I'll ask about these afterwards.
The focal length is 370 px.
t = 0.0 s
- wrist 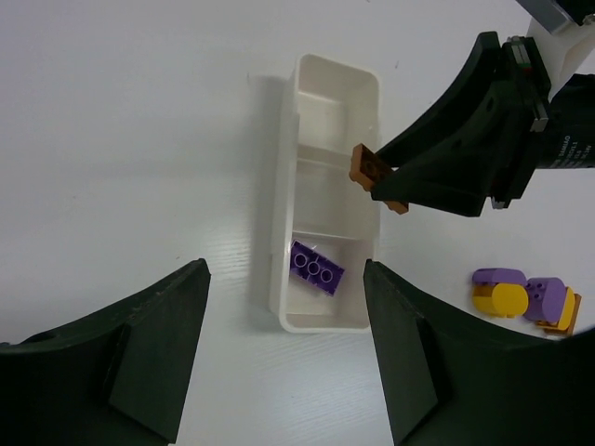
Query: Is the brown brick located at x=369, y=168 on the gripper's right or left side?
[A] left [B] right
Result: [B]
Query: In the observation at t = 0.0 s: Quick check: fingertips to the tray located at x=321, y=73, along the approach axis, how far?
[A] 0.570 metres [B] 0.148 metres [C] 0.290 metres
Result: [C]
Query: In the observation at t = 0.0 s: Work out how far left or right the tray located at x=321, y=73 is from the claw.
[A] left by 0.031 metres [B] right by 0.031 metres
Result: [B]
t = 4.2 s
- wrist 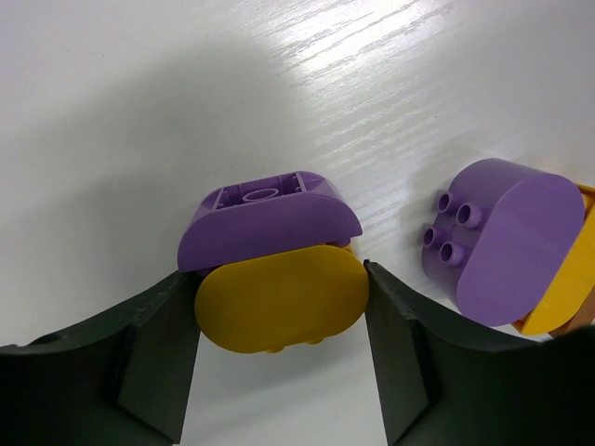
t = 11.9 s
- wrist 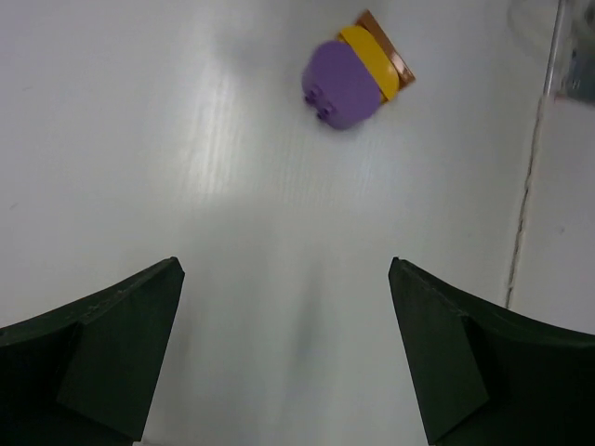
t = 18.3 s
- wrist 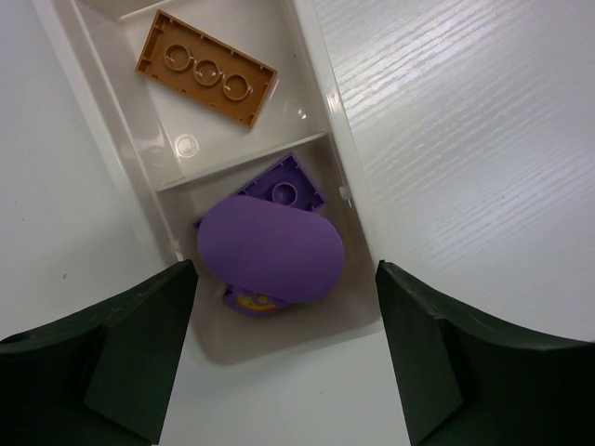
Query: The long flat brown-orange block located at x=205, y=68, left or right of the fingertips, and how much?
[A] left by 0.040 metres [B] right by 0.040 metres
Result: [A]
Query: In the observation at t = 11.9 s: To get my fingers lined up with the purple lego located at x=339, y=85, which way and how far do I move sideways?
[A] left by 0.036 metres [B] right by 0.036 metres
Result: [B]
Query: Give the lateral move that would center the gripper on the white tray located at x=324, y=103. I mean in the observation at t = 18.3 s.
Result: Right by 0.016 metres.
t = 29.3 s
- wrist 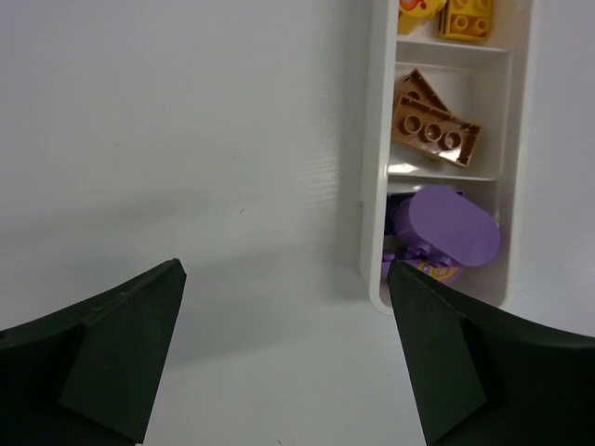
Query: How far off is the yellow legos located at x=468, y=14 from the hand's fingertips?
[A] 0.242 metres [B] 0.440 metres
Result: [A]
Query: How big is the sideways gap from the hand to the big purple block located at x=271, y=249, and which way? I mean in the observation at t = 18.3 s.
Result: Left by 0.006 metres.
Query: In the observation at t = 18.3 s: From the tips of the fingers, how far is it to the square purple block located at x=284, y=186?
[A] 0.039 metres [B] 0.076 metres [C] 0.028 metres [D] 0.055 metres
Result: [D]
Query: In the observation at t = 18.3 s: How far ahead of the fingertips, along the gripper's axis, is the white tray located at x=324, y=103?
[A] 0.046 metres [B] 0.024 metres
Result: [A]
